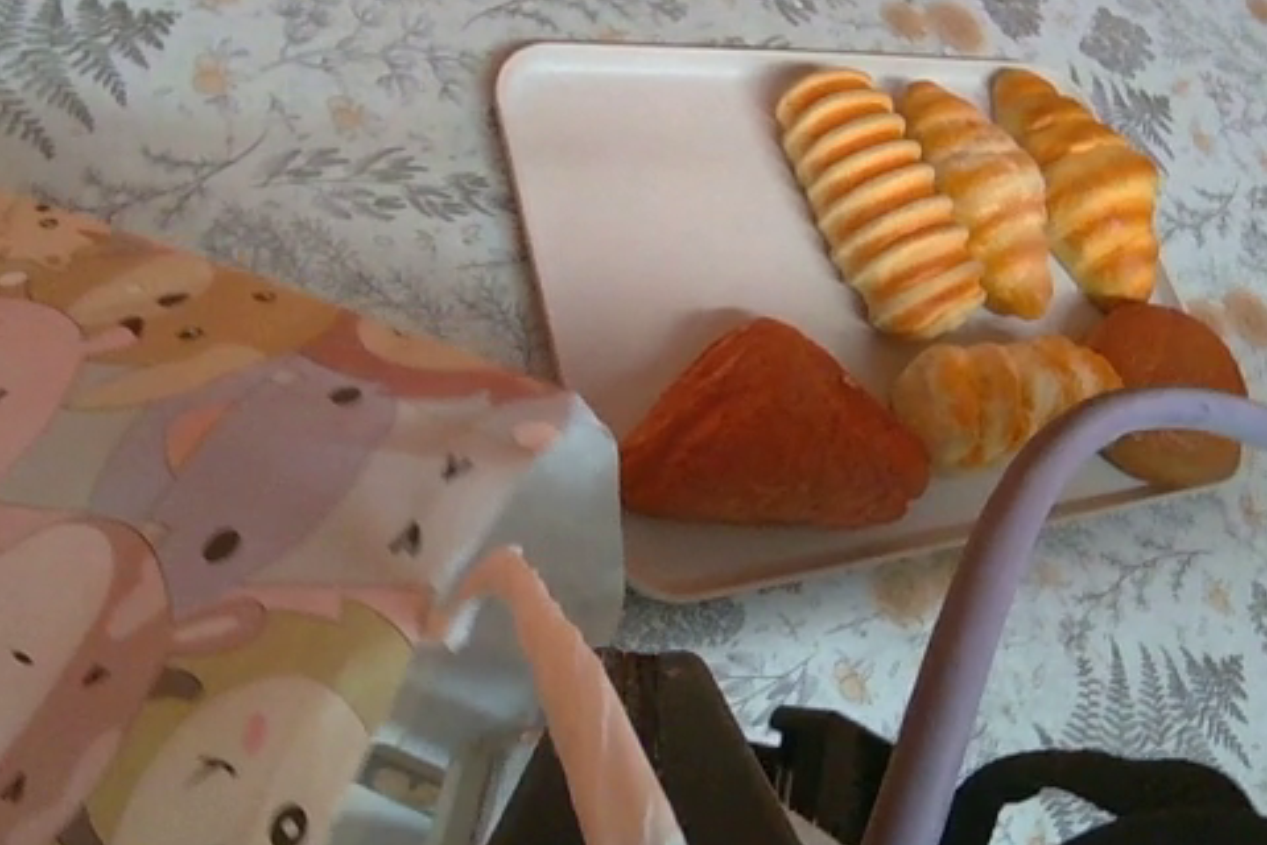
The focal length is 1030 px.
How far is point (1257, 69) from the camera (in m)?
0.736
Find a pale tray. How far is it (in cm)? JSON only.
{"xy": [666, 220], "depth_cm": 49.0}
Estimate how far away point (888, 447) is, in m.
0.437
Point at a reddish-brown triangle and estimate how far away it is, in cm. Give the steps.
Pixel: (761, 437)
Endpoints: (772, 524), (779, 324)
Apparent span = sqrt((779 - 772)^2 + (524 - 324)^2) = 200 px
Real span ≈ 8.6 cm
Depth = focal length * real span / apparent span = 1030 * 8.6 / 200 = 44.3 cm
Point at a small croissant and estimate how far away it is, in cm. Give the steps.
Pixel: (1102, 186)
Endpoints: (1049, 83), (1144, 298)
Apparent span = sqrt((1144 - 1049)^2 + (298 - 83)^2) = 235 px
Real span ≈ 13.4 cm
Depth = focal length * real span / apparent span = 1030 * 13.4 / 235 = 58.7 cm
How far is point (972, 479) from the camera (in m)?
0.487
